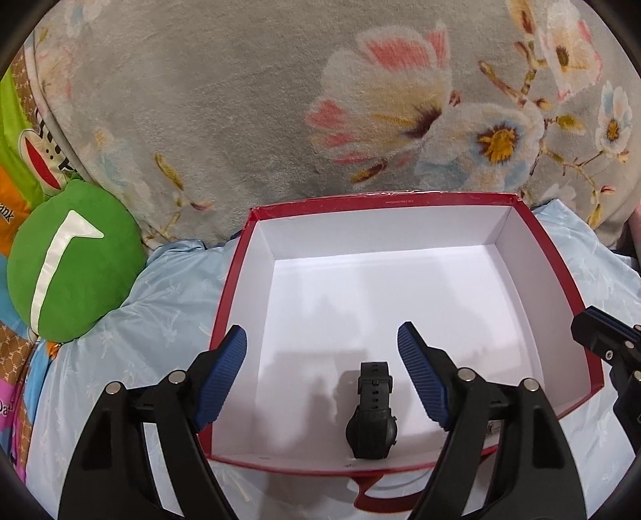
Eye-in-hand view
As for the black watch near (371,415) and the grey floral blanket near (321,100), the farther away is the grey floral blanket.
The z-distance from the camera to the spot at pixel (150,97) is 0.21 metres.
Comparing how far the spot at pixel (255,185) and the spot at pixel (490,375) are from the camera, the nearer is the spot at pixel (490,375).
The grey floral blanket near (321,100) and the black watch near (371,415) sit about 0.31 metres from each other.
From the lens, the spot at pixel (450,103) is about 0.22 metres away.
The spot at pixel (529,262) has a depth from the camera of 0.22 metres.
